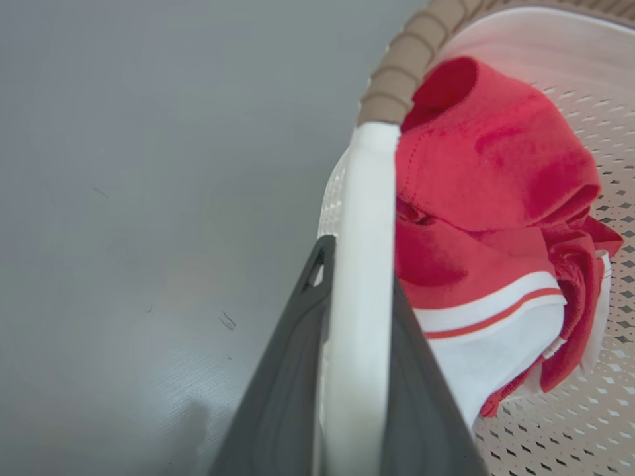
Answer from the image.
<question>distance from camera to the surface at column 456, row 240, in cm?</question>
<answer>11.4 centimetres or so.</answer>
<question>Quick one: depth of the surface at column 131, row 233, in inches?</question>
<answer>It's roughly 9.3 inches from the lens.</answer>
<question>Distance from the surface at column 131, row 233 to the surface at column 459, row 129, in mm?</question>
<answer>Around 224 millimetres.</answer>
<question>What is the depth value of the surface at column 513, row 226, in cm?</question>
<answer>Close to 12.3 centimetres.</answer>
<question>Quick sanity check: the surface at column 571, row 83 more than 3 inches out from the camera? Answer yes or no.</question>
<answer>Yes.</answer>
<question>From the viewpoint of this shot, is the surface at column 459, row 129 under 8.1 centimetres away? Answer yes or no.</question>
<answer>No.</answer>
